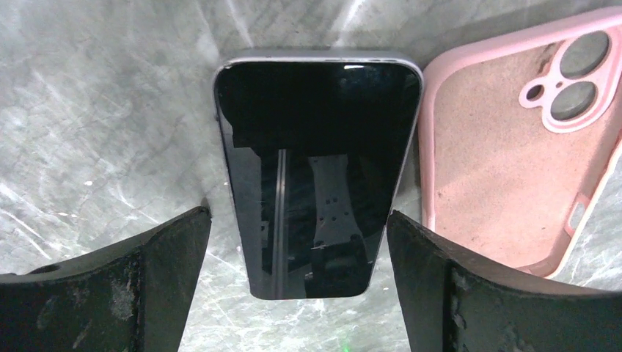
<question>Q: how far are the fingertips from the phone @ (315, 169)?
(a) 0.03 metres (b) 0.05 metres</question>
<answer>a</answer>
